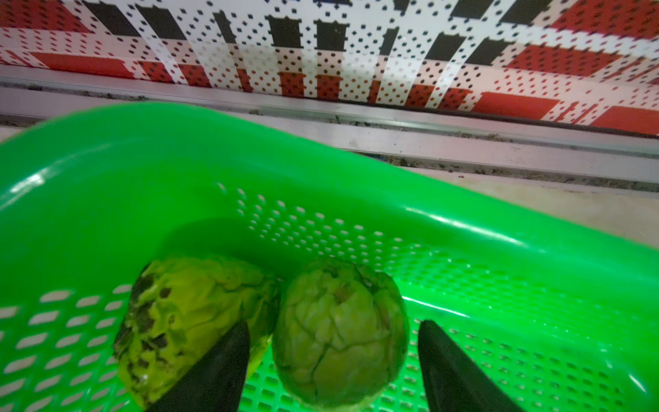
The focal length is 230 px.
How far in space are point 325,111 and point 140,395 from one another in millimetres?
196

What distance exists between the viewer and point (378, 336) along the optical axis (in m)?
0.089

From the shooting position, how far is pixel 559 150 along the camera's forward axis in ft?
0.674

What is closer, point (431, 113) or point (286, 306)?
point (286, 306)

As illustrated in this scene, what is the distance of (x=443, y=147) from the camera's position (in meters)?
0.202

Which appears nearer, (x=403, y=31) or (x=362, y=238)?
(x=362, y=238)

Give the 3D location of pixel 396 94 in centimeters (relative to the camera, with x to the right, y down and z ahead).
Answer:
(5.6, -8.9, 20.1)

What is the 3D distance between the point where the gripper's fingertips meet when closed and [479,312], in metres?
0.099

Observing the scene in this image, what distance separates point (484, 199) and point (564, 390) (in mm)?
173

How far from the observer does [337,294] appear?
0.093 meters

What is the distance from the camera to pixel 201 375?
0.218 feet

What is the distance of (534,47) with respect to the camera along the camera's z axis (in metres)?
0.153

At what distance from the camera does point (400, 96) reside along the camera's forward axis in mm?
203

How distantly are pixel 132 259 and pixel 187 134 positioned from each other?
6.9 centimetres

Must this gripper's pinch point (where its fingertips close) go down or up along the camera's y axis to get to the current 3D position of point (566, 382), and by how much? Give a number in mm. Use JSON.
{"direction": "down", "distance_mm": 57}

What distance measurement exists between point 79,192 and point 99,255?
0.031m

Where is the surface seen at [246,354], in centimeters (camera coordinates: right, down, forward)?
(-3.6, 5.8, 9.6)

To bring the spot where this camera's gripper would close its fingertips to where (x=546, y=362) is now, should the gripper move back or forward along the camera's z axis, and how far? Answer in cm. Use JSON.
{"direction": "forward", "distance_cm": 5.4}

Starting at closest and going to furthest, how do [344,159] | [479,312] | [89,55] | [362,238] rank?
1. [344,159]
2. [362,238]
3. [479,312]
4. [89,55]

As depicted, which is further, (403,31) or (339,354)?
(403,31)

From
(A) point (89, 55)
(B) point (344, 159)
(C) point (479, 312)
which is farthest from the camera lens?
(A) point (89, 55)

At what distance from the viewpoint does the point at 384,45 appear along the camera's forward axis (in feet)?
0.525

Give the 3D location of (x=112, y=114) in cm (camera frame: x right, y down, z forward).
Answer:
(-6.1, -2.3, 6.4)

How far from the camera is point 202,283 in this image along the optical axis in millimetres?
90

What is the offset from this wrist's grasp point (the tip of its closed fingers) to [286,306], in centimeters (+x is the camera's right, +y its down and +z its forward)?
(-2.0, -1.0, 0.2)

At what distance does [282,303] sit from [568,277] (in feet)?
0.343

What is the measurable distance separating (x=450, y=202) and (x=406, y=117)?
0.523 ft
